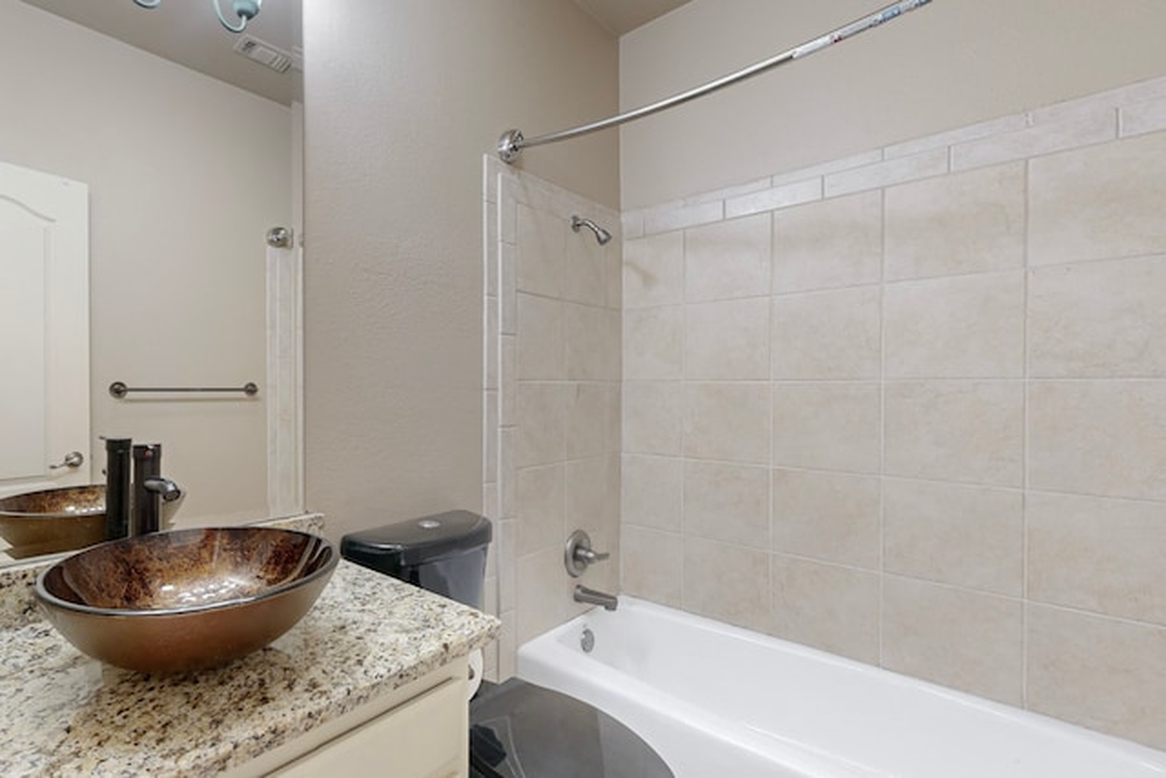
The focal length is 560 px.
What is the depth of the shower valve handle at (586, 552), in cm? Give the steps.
Edge pixels: (570, 576), (608, 552)
Physical size ~ 15.6 cm
Size in the image = sqrt((608 - 570)**2 + (576 - 552)**2) = 45 px
Depth = focal length * physical size / size in the image = 560 * 15.6 / 45 = 194.1 cm
